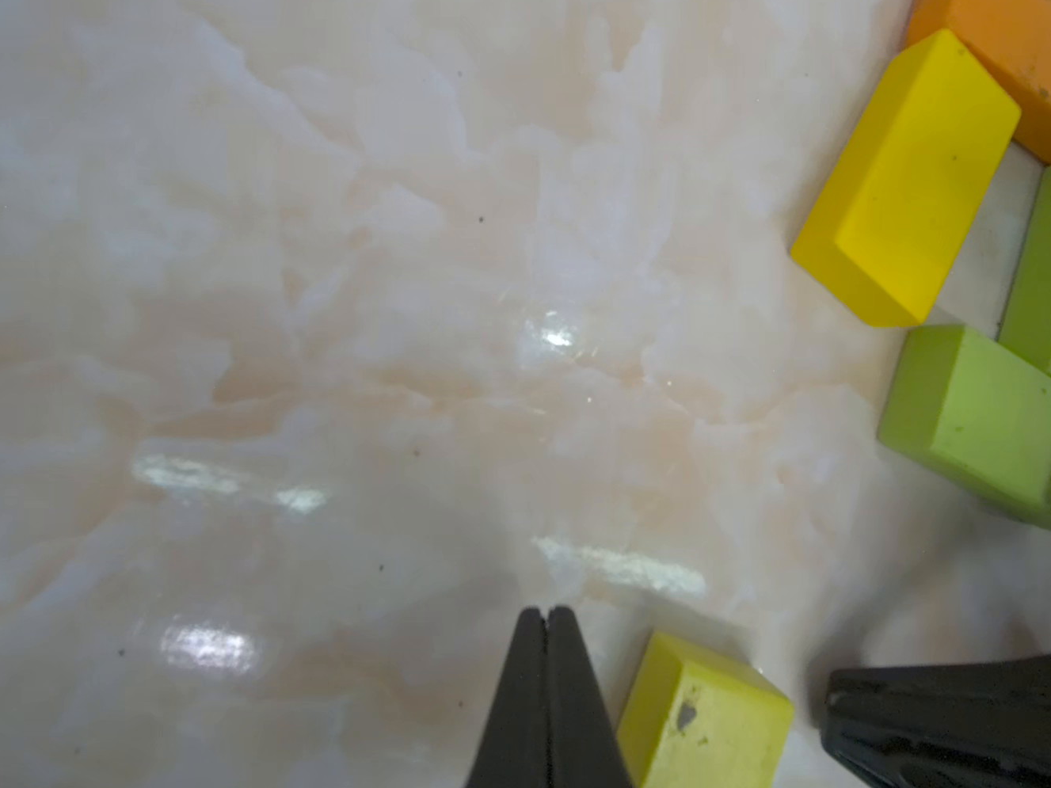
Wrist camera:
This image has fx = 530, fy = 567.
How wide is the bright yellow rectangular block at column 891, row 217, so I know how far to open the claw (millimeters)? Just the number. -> 32
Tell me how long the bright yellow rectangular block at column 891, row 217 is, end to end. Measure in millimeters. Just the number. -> 63
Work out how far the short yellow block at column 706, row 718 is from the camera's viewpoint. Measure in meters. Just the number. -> 0.101
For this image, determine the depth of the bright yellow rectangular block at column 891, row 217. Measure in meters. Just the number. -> 0.118
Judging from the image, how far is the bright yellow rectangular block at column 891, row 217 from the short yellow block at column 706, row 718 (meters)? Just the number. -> 0.105
